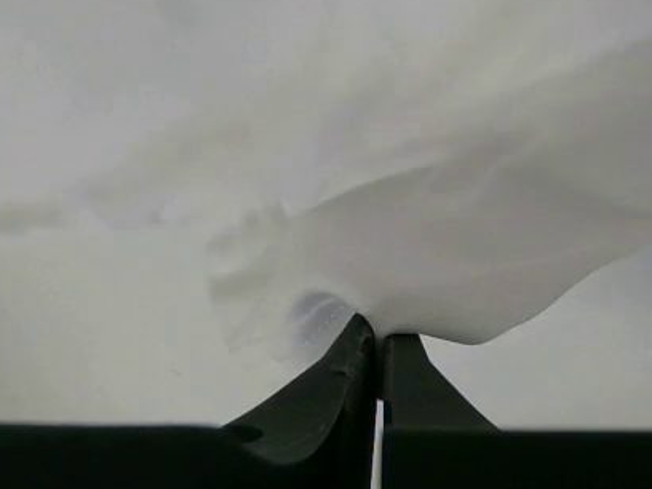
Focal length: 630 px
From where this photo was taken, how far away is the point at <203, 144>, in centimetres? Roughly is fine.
Approx. 24 cm.
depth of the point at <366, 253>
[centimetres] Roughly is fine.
Approx. 23 cm.
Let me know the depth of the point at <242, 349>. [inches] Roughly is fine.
Approx. 11 in.
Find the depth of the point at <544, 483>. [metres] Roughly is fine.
Approx. 0.03 m.
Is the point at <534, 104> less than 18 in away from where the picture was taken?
Yes.
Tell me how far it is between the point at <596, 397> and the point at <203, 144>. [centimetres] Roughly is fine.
Approx. 18 cm.
